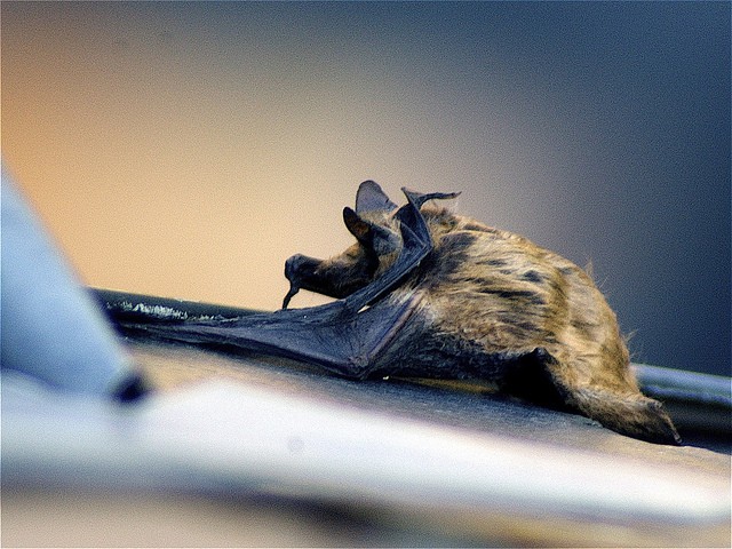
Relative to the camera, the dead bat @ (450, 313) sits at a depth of 229 mm.
